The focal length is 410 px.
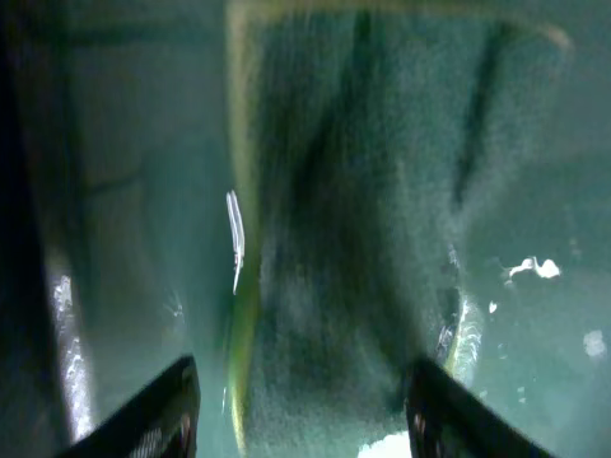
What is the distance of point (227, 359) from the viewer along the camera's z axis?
0.348 feet

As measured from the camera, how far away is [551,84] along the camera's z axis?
3.35 inches

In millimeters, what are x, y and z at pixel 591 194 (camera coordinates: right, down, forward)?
(66, -8, 95)

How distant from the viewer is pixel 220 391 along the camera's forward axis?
11.0 centimetres

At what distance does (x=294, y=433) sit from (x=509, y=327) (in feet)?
0.210

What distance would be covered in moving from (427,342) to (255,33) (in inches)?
3.20

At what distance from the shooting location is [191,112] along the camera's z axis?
8.4 cm

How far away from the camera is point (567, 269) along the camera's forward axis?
0.103m

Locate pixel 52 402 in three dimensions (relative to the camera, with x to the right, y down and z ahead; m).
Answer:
(-0.068, 0.047, 0.109)

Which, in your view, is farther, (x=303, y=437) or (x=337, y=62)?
(x=303, y=437)

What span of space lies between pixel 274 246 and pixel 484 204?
0.049 m

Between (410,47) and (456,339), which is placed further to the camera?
(456,339)

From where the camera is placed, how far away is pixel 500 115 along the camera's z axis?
0.087 meters

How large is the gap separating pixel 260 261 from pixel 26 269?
2.14 inches

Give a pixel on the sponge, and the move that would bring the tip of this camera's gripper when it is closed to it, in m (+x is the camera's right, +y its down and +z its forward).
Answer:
(357, 229), offset (0.013, -0.034, -0.002)

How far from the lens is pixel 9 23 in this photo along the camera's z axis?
0.076 meters

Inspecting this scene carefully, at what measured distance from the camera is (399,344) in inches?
4.03

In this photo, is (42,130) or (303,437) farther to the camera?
(303,437)
